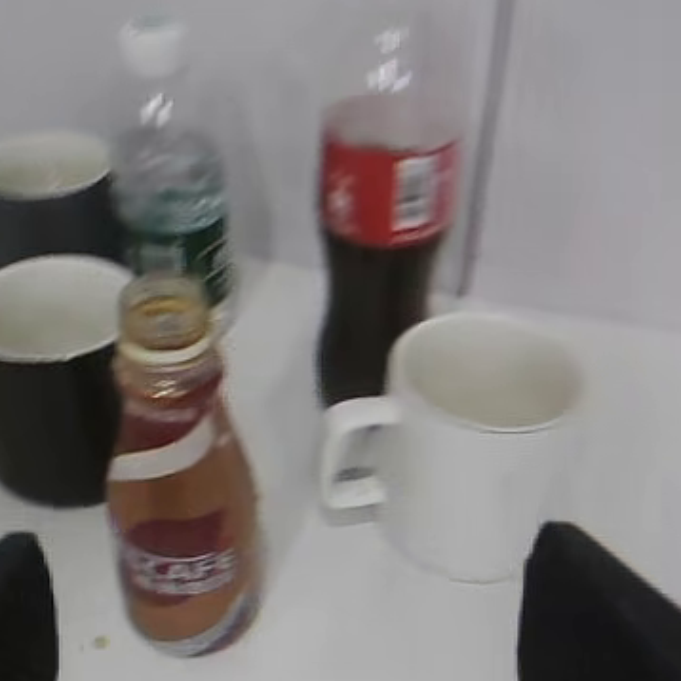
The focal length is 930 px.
**How far left or right should I steer the arm to line up with the bottle near [179, 484], in centimeters? Just the number. Use signs: + is right.**
-3.3

**How far left or right should I steer the arm to line up with the cup near [480, 402], in centimeters? Just the number. Positive means right.**
+8.3

**Along the gripper's forward direction, how far do the fingertips have left to the bottle near [179, 484], in centimeters? Just the number.**
16.1

**how far is the cup near [480, 402] in front of gripper along the direction its pointing
Measure in centimeters. Just the number.**
25.5

